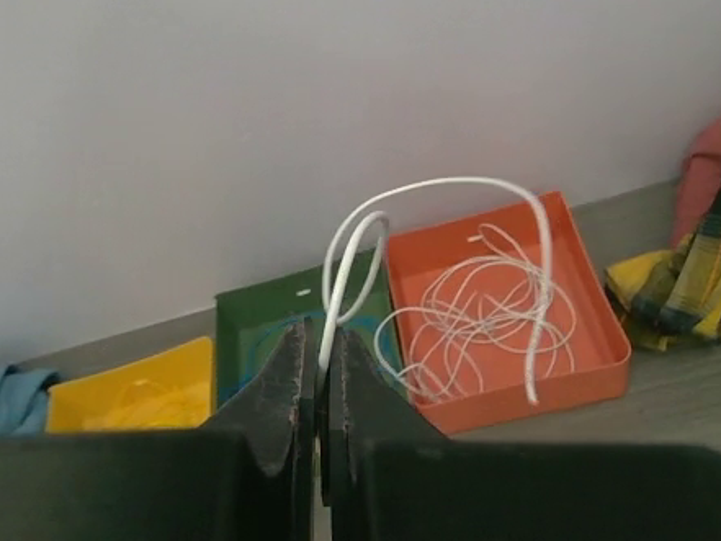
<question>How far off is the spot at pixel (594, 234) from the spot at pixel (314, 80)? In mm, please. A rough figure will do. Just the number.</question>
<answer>331</answer>
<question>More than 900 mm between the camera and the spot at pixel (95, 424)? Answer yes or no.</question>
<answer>No</answer>
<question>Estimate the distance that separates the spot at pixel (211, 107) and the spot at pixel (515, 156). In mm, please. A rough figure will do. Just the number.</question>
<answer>296</answer>
